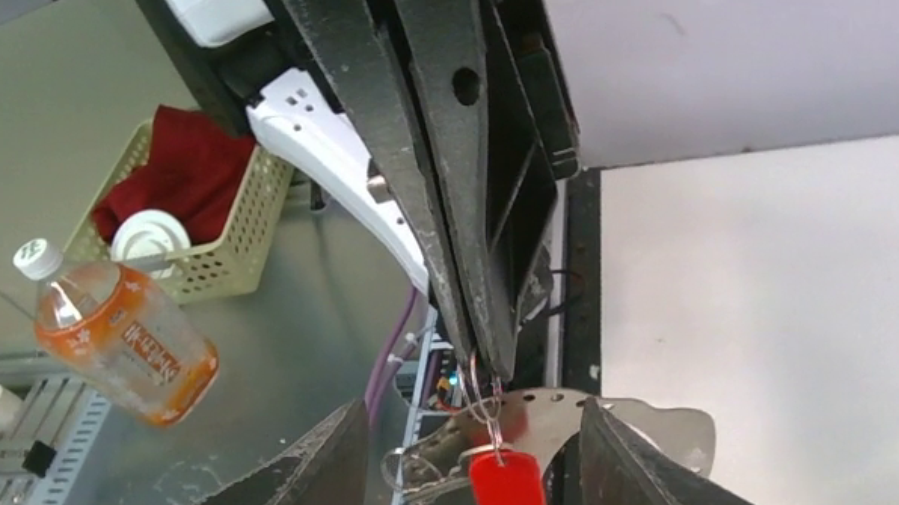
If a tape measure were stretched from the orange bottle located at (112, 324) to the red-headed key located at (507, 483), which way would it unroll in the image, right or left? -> Right.
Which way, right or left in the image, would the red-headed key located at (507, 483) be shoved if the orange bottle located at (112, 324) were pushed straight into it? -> Right.
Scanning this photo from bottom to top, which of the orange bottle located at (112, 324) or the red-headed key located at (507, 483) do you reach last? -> The orange bottle.
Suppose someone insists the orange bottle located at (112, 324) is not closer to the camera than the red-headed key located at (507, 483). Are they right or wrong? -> Right.
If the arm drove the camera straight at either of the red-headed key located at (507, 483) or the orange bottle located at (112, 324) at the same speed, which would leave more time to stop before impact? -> The orange bottle.
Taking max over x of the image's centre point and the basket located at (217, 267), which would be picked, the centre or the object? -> The centre.
